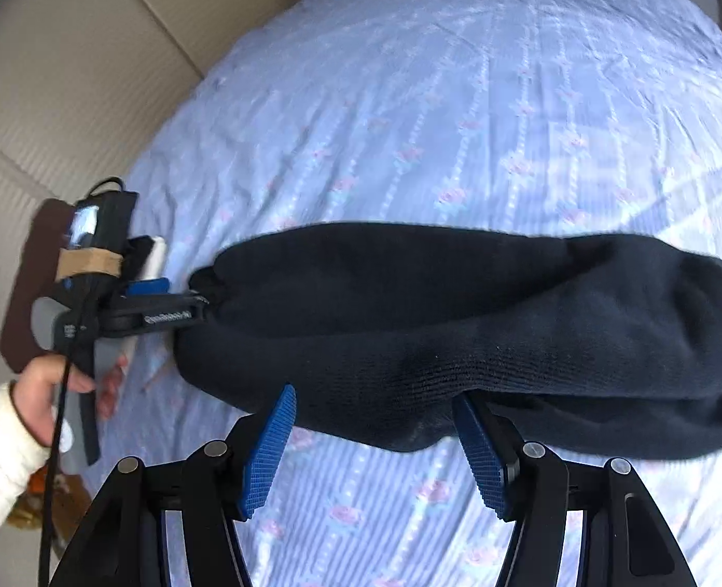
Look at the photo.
Question: Which of these two is further from the camera: the point at x=208, y=139, the point at x=380, y=516?
A: the point at x=380, y=516
B: the point at x=208, y=139
Answer: B: the point at x=208, y=139

Question: Is the point at x=476, y=409 farther from the camera than the point at x=505, y=107, or is it the other way around?
A: the point at x=476, y=409
B: the point at x=505, y=107
Answer: B: the point at x=505, y=107

Question: Checking: how far is the point at x=339, y=466 from my camera right now?
A: 0.203 meters
B: 0.049 meters
C: 0.024 meters
D: 0.100 meters
Answer: A: 0.203 meters

Question: Estimate how far the point at x=384, y=570 lies from the point at x=380, y=516 in the physical scene.
A: 0.019 meters
B: 0.030 meters
C: 0.012 meters
D: 0.047 meters
Answer: D: 0.047 meters

Question: Is the point at x=244, y=212 more in the foreground than the point at x=384, y=570?
A: Yes
B: No
Answer: B: No

Question: Measure the straight-line distance from the point at x=208, y=139 to the point at x=339, y=466.
A: 0.227 meters
B: 1.093 meters
C: 0.498 meters
D: 0.103 meters
Answer: C: 0.498 meters

